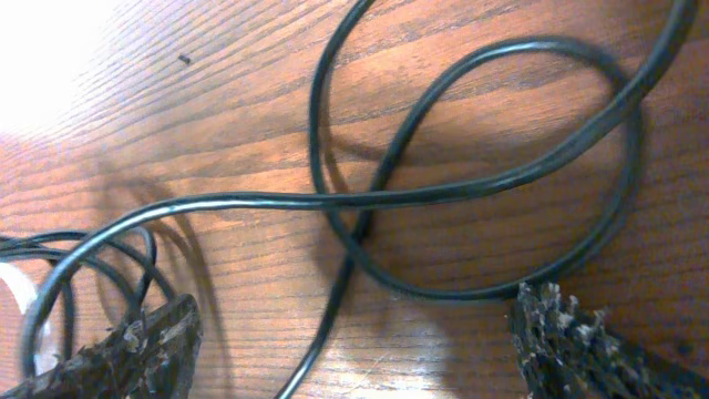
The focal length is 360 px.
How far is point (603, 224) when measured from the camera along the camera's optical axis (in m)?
0.089

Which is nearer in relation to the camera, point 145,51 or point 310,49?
point 310,49

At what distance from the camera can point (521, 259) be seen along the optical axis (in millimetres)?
98

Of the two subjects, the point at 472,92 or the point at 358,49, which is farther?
the point at 358,49

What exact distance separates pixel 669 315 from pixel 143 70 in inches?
10.13

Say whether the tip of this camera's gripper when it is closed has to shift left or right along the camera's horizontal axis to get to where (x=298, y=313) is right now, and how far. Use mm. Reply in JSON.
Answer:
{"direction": "left", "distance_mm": 19}

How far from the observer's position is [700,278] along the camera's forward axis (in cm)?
7.9

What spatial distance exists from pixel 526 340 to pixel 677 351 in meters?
0.033

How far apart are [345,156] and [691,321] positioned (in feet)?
0.337

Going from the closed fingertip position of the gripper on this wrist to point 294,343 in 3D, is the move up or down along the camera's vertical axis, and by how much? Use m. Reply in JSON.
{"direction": "down", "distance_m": 0.018}

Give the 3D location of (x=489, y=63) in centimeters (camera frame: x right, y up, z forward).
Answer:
(4.2, 4.1, 10.9)

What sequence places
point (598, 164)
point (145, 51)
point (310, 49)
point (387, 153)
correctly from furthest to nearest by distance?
1. point (145, 51)
2. point (310, 49)
3. point (387, 153)
4. point (598, 164)

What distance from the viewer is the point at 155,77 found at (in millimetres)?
205

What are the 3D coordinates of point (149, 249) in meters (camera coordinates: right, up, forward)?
(-0.102, -0.026, 0.179)

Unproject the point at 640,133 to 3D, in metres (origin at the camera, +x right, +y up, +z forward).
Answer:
(0.072, 0.016, 0.088)

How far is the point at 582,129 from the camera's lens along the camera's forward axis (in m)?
0.094

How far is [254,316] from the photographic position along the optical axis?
143mm

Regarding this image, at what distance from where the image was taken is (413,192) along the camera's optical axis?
112 mm

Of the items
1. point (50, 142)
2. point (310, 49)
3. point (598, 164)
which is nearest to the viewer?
point (598, 164)

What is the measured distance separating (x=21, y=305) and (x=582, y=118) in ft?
1.149

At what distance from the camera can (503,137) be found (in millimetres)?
104

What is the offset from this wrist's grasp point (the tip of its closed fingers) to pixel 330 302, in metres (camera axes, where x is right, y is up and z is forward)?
(-0.007, -0.001, 0.030)

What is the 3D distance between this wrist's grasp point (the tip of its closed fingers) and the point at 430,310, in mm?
28

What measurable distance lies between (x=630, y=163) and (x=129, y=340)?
4.74 inches

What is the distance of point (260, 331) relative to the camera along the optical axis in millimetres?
140

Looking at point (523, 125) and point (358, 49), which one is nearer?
point (523, 125)

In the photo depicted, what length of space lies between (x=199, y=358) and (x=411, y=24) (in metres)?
0.160
